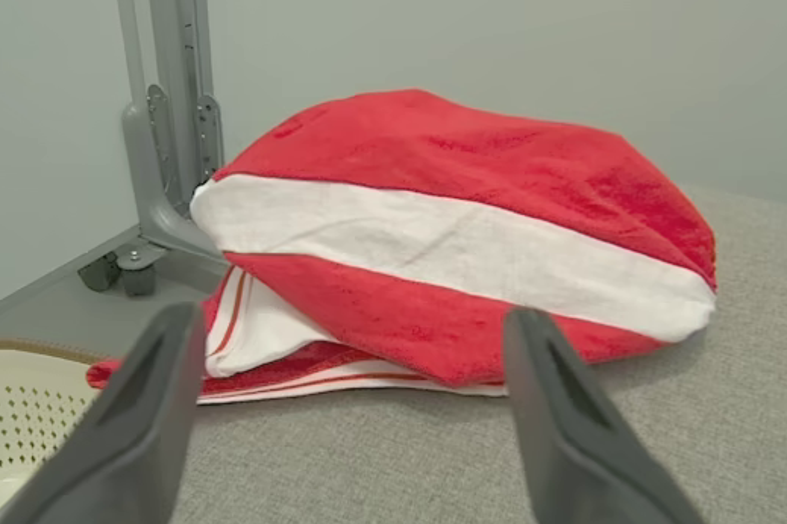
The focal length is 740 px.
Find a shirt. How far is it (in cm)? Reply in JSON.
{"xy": [452, 221], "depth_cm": 30.5}
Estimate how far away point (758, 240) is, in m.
0.412
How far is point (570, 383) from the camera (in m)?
0.092
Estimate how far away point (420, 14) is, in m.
0.825
